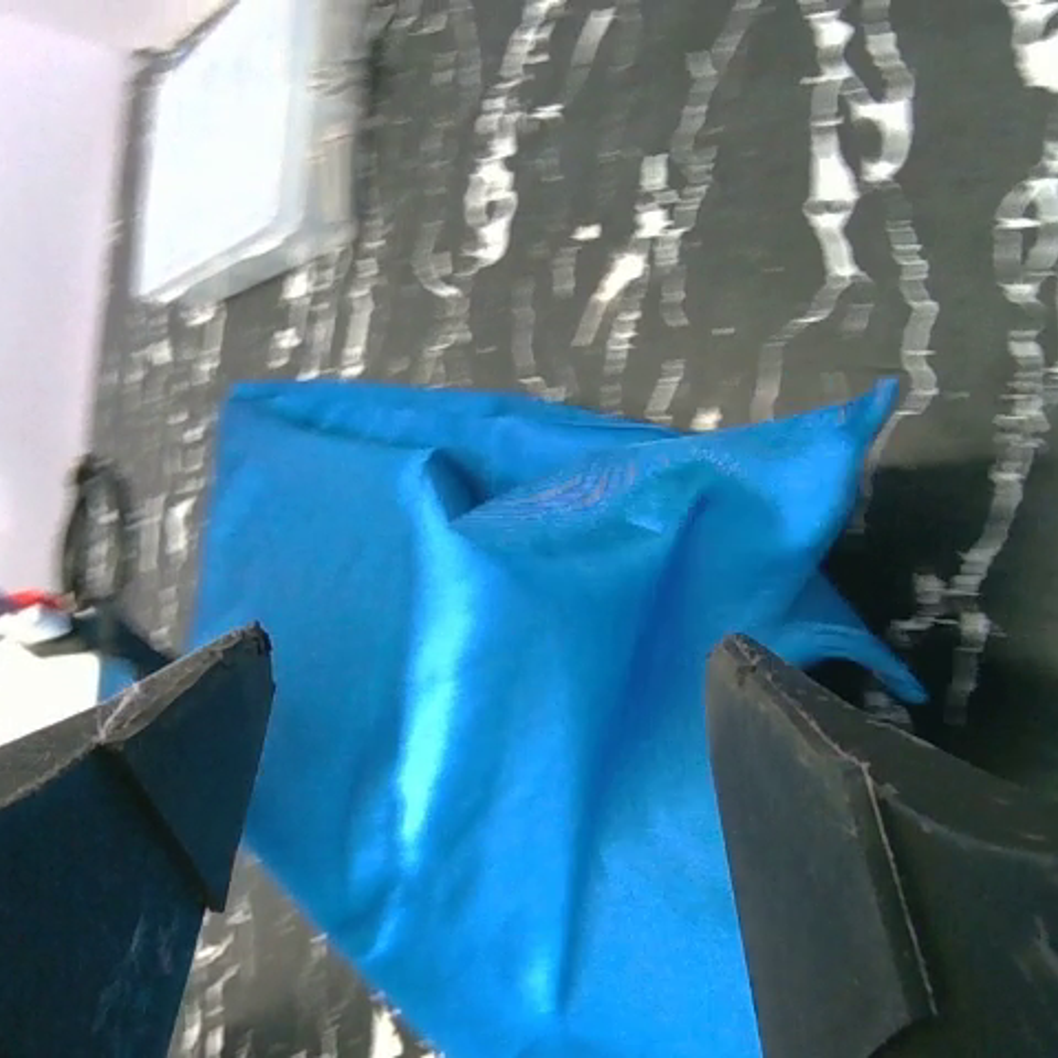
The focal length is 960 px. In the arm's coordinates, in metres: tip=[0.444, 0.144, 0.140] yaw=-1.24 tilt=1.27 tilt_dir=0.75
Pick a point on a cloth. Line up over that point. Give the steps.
Cloth: pixel (492, 552)
Where the gripper would land: (887, 670)
Error right in the picture: about -0.146 m
Error up in the picture: about 0.048 m
Picture right, in the arm's axes = (cos(yaw), sin(yaw)) = (cos(-1.24), sin(-1.24)) = (0.325, -0.946)
Picture up, in the arm's axes = (-sin(yaw), cos(yaw)) = (0.946, 0.325)
Move = error right * picture right + error up * picture up = -0.146 * (0.325, -0.946) + 0.048 * (0.946, 0.325) = (-0.002, 0.154) m
Target = tip + move = (0.444, 0.144) + (-0.002, 0.154) = (0.442, 0.298) m
Distance to move = sqrt((-0.002)^2 + 0.154^2) = 0.154 m
Lined up before moving (within 0.02 m)? 0.154 >= 0.02, so no
